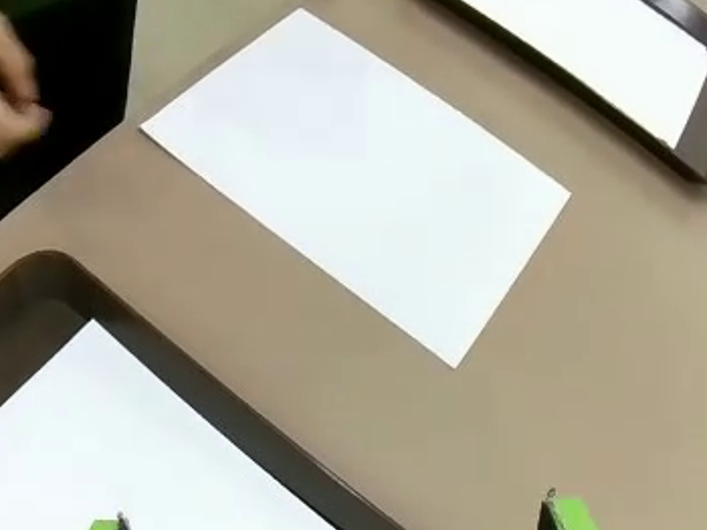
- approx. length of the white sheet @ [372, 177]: 29.1 cm
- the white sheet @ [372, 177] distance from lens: 56.3 cm
